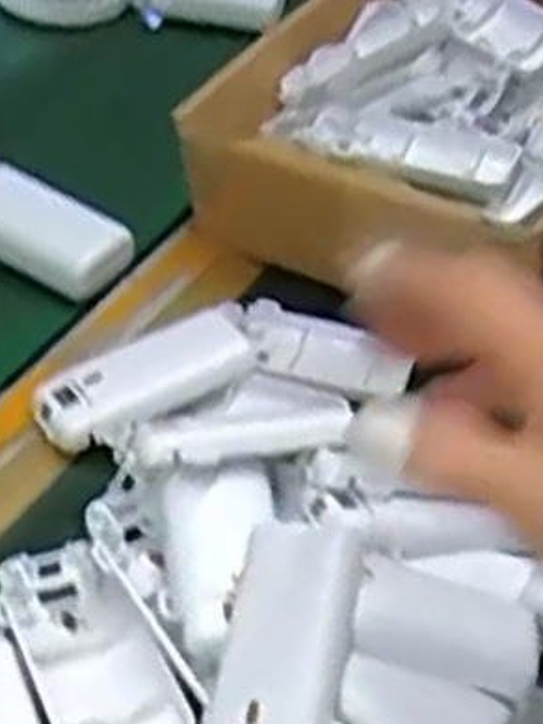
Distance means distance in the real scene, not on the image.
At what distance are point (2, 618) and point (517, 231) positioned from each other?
10.04 inches

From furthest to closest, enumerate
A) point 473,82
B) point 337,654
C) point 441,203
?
point 473,82, point 441,203, point 337,654

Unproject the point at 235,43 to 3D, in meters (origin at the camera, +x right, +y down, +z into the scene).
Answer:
(-0.023, -0.213, 0.899)

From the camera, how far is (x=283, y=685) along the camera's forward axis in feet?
1.41

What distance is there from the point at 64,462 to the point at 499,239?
0.20 m

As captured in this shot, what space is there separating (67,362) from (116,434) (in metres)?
0.05

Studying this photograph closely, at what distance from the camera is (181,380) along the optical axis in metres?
0.57

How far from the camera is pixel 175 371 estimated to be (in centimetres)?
57.1

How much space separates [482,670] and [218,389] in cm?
18.5

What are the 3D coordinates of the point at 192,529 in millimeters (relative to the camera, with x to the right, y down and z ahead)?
(-30, 63, 497)

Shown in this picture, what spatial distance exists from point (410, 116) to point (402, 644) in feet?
0.92

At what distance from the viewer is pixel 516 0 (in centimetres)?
70.5

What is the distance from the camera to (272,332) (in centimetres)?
61.7

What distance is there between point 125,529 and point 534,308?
8.89 inches

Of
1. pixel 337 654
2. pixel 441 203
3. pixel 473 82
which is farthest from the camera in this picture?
pixel 473 82

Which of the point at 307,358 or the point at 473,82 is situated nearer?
the point at 307,358

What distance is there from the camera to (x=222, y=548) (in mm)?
486

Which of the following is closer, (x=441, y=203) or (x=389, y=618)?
(x=389, y=618)

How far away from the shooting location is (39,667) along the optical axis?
46.8cm

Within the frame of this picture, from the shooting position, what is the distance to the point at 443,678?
1.464 ft

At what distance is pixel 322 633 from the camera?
0.43m

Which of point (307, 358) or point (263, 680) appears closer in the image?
point (263, 680)

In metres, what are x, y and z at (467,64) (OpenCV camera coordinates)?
(0.101, -0.153, 0.675)
